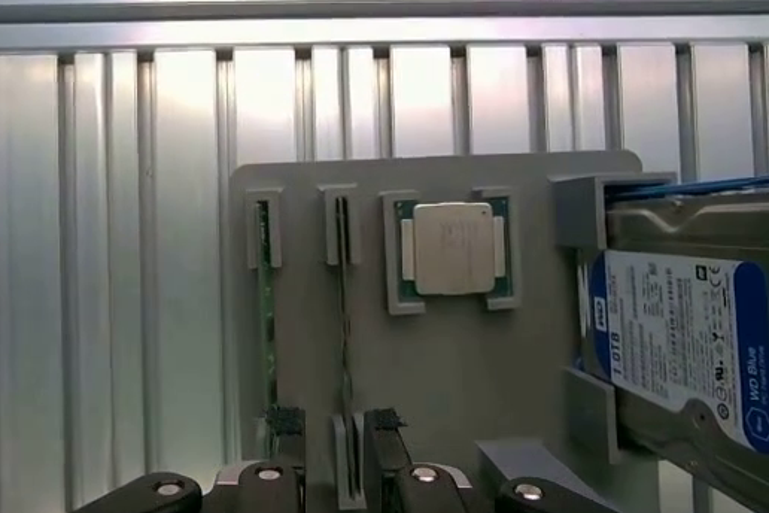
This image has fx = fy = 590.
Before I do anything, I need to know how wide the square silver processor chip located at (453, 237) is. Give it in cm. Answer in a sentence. A gripper closing on the square silver processor chip located at (453, 237) needs an opening of about 3.8 centimetres.
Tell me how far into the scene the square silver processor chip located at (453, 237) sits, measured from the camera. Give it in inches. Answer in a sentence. Relative to the camera, the square silver processor chip located at (453, 237) sits at a depth of 10.9 inches.
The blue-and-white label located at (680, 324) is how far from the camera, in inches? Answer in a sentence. The camera is separated from the blue-and-white label located at (680, 324) by 8.3 inches.
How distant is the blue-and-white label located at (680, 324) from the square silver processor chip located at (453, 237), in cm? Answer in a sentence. The estimated distance from the blue-and-white label located at (680, 324) to the square silver processor chip located at (453, 237) is 9.7 centimetres.
